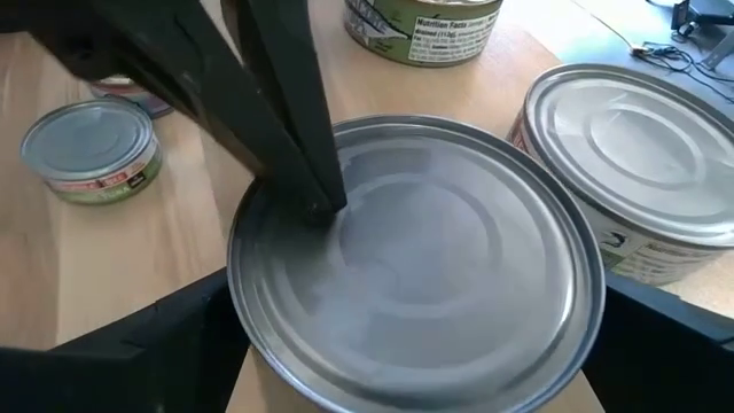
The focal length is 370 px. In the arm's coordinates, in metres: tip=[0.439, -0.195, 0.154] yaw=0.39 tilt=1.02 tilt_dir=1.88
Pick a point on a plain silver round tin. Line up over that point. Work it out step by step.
Plain silver round tin: at (413, 258)
Spot straight below the gripper: (410, 270)
Error right in the image ≈ -0.004 m
Error up in the image ≈ -0.007 m (as if seen from straight overhead; perspective puts the point's pixel above the landing spot)
Image right, in the arm's axes = (cos(yaw), sin(yaw)) = (cos(0.39), sin(0.39)) = (0.925, 0.380)
Image up, in the arm's axes = (-sin(yaw), cos(yaw)) = (-0.380, 0.925)
Move = error right × image right + error up × image up = -0.004 × (0.925, 0.380) + (-0.007) × (-0.380, 0.925) = (-0.001, -0.008) m
New position = tip + move = (0.439, -0.195) + (-0.001, -0.008) = (0.438, -0.203) m
Distance to move = √((-0.001)² + (-0.008)²) = 0.008 m
Lined up before the move (within 0.02 m)? 0.008 < 0.02, so yes
